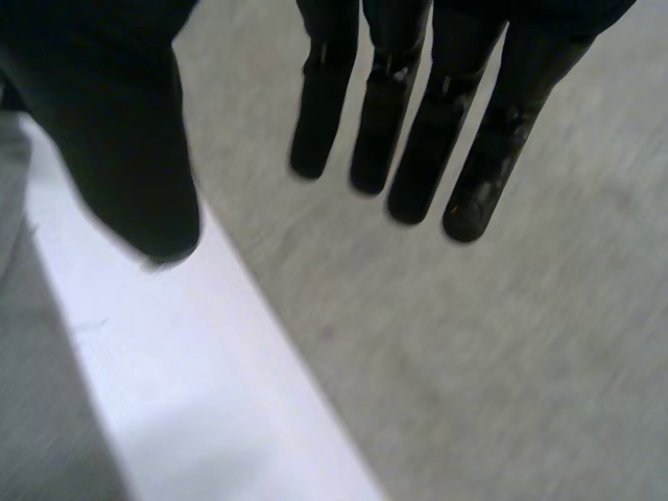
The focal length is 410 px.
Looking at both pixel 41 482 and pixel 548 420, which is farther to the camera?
pixel 548 420

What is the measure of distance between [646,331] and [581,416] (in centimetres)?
15.0

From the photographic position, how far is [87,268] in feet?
1.571

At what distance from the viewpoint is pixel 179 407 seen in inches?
17.95

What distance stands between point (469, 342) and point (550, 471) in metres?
0.209

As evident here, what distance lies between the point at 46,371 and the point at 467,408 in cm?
56.1

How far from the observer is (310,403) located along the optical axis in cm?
69.3

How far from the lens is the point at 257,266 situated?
0.802 metres

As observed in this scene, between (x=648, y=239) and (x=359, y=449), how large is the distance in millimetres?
547

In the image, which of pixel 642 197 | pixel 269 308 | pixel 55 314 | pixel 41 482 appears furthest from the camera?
pixel 269 308

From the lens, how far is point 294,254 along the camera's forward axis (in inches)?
30.52

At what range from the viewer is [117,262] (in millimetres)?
528

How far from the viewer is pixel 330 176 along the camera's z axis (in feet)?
2.501

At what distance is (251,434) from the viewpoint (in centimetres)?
52.3

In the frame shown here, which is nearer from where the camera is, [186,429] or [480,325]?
[186,429]

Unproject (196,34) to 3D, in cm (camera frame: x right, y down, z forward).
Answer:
(-30.0, -47.6, 91.5)

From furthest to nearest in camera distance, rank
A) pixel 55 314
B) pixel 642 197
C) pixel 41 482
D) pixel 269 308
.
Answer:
pixel 269 308 > pixel 642 197 > pixel 55 314 > pixel 41 482

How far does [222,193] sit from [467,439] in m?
0.634

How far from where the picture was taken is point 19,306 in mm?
383

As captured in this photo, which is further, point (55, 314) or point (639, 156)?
point (639, 156)

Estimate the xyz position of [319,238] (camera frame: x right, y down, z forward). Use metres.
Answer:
(-0.019, -0.016, 0.759)

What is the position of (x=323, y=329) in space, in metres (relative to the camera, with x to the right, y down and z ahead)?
(-0.013, 0.148, 0.741)

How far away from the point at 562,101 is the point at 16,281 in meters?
0.749
